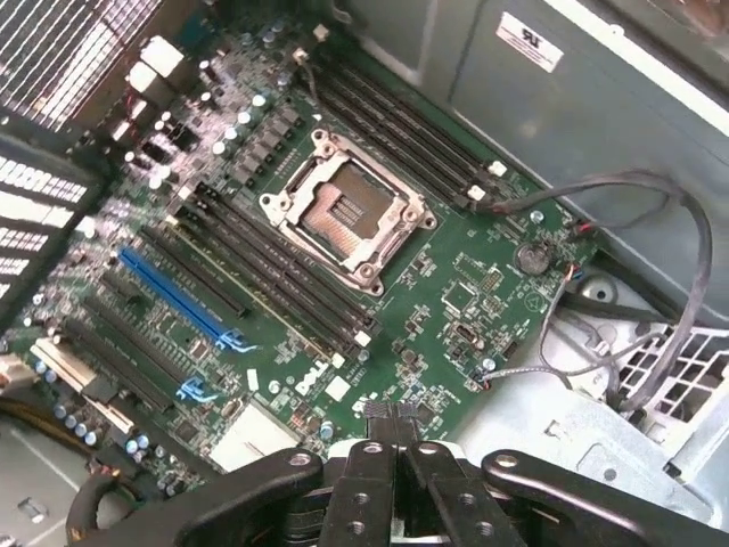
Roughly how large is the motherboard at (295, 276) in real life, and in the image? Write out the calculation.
Real size ≈ 31.0 cm
Opposite edges: (151, 471), (426, 100)
Apparent size = √((426 − 151)² + (471 − 100)²) = 462 px
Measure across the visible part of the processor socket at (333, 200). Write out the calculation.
Real size ≈ 8.5 cm
Opposite edges: (296, 171), (397, 249)
Apparent size = √((397 − 296)² + (249 − 171)²) = 128 px
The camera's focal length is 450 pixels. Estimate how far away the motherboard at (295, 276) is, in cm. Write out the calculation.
Depth = focal length × real size ÷ apparent size = 450 × 31.0 ÷ 462 = 30.2 cm
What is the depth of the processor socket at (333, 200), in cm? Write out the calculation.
Depth = focal length × real size ÷ apparent size = 450 × 8.5 ÷ 128 = 29.9 cm
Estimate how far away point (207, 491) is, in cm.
8.7
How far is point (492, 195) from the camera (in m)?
0.289
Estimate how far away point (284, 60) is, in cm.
30.1
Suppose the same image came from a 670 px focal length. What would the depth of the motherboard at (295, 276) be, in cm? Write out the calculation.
Depth = focal length × real size ÷ apparent size = 670 × 31.0 ÷ 462 = 45.0 cm
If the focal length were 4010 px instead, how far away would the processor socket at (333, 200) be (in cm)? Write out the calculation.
Depth = focal length × real size ÷ apparent size = 4010 × 8.5 ÷ 128 = 266.3 cm
